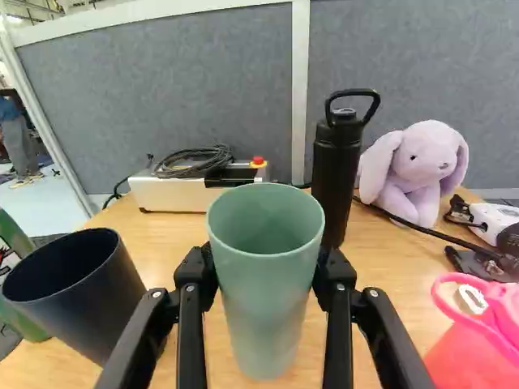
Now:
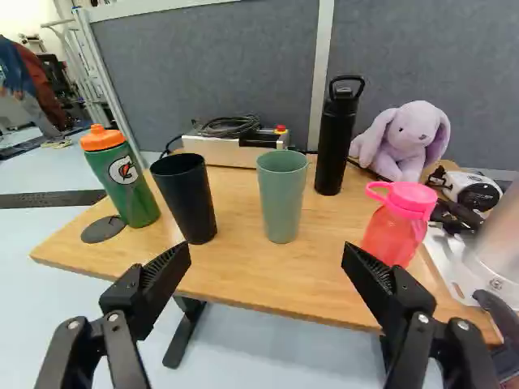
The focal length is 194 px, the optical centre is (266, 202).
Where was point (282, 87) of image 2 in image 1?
[256, 111]
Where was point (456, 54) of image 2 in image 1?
[453, 65]
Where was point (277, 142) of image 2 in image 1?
[255, 179]
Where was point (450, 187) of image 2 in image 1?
[483, 226]
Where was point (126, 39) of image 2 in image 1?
[59, 63]
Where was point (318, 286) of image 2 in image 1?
out of view
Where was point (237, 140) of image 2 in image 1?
[202, 180]
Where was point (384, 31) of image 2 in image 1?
[370, 42]
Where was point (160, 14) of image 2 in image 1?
[99, 31]
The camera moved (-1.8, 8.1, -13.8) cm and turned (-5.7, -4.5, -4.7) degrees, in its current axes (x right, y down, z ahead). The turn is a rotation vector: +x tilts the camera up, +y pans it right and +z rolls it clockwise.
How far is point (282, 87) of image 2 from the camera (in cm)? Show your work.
Same point in image 1: (256, 111)
Lens distortion: small
Without the rotation = (256, 111) rotated by (5.7, 4.5, 4.7) degrees = (280, 86)
Shift in x = 280 - 282 = -2 px, too small to triangulate
Depth by eye: about 65.7 cm
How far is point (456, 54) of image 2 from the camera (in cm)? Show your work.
Same point in image 1: (453, 65)
Lens distortion: too large to triangulate
Depth by eye: about 52.8 cm
